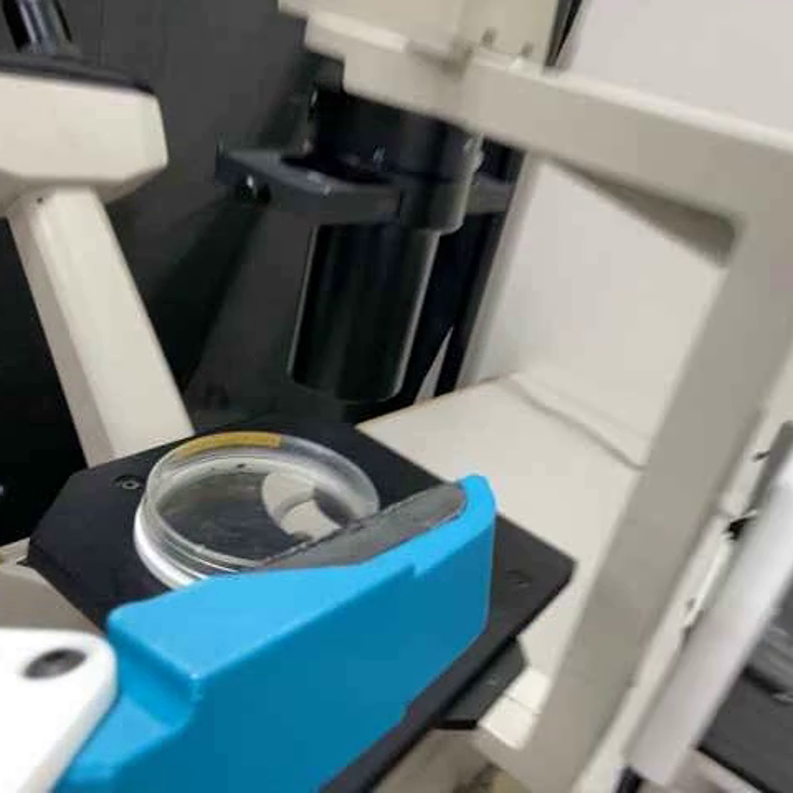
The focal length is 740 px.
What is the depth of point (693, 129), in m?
0.202
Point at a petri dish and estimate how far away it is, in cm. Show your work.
Location: (200, 496)
Opposite edges: (132, 531), (351, 462)
Size in the image = √((351 - 132)² + (531 - 462)²) = 230 px
Physical size ≈ 8.9 cm
Distance from the camera = focal length × physical size / size in the image = 740 × 8.9 / 230 = 28.6 cm
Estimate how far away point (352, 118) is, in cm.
26.2
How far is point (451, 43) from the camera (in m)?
0.235
